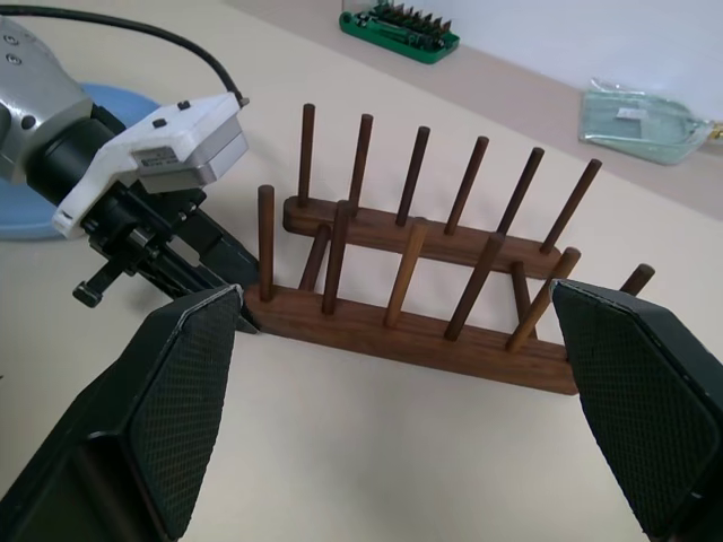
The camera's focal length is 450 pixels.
Q1. Looking at this photo, what's the depth of the rack at x=418, y=328? Use millimetres. Tell me briefly.
A1. Somewhere near 271 mm.

Q2. How far is the spot at pixel x=710, y=224 from the spot at pixel x=599, y=69? Use millimetres. Tell me briefly.
A2. About 306 mm, straight-line.

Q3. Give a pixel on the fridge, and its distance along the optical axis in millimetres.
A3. I don't see the fridge anywhere in the frame.

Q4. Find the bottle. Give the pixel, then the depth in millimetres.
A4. The camera can't see the bottle from here.

Q5. Which lies at the greater depth: the spot at pixel x=688, y=487 or the spot at pixel x=550, y=263? Tell me briefly.
A5. That would be the spot at pixel x=550, y=263.

